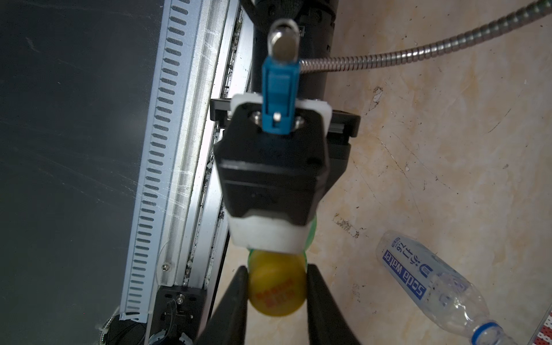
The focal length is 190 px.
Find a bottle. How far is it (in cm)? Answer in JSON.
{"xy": [447, 297], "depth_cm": 21.6}
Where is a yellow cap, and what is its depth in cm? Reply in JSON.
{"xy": [277, 270], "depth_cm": 8.4}
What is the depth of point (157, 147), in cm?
25.3
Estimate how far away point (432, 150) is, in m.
0.31
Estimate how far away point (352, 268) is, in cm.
33.3
